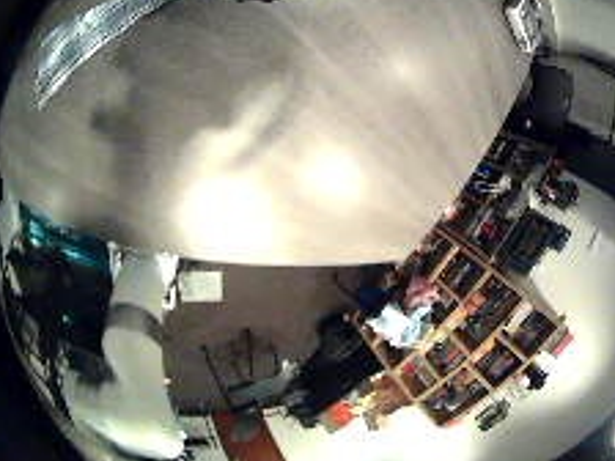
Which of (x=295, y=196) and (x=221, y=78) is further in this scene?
(x=295, y=196)

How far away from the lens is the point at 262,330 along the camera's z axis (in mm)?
1868

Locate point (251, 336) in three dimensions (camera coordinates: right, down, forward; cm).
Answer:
(-53.9, 95.0, 180.1)

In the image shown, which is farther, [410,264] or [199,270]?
[410,264]

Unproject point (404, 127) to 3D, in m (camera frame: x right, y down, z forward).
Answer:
(0.150, -0.165, 0.277)

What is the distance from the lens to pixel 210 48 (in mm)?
152

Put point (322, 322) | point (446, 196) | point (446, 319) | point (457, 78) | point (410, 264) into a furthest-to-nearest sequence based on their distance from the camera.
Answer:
point (322, 322), point (410, 264), point (446, 319), point (446, 196), point (457, 78)

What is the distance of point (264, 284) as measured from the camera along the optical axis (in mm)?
1530

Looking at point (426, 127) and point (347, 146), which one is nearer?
point (347, 146)

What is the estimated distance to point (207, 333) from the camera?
64.62 inches

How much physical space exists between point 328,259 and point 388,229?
0.143m

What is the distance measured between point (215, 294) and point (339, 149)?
146.8cm

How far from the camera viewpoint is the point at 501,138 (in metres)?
1.260

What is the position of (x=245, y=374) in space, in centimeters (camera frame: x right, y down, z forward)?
(-84.3, 177.2, 230.7)

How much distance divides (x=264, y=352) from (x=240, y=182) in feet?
7.809

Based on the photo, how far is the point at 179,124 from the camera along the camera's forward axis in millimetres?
189

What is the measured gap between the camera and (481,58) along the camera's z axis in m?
0.222

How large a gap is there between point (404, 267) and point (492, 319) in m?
0.988

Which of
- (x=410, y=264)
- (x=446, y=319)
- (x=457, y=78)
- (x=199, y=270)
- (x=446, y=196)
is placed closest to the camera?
(x=457, y=78)

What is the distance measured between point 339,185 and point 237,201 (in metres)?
0.146

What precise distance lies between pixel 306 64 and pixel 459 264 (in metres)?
2.115

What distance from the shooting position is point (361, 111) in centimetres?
24.1

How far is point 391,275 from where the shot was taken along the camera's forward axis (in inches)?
80.35
